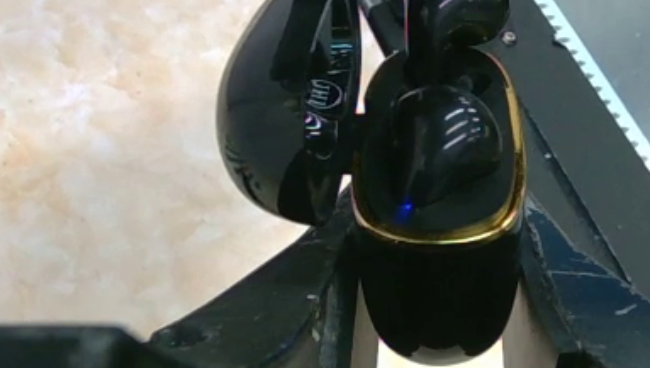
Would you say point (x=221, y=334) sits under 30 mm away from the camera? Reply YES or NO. NO
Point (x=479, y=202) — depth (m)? 0.098 m or so.
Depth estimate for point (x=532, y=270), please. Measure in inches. 3.8 in.
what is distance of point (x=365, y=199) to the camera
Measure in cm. About 10.2 cm.
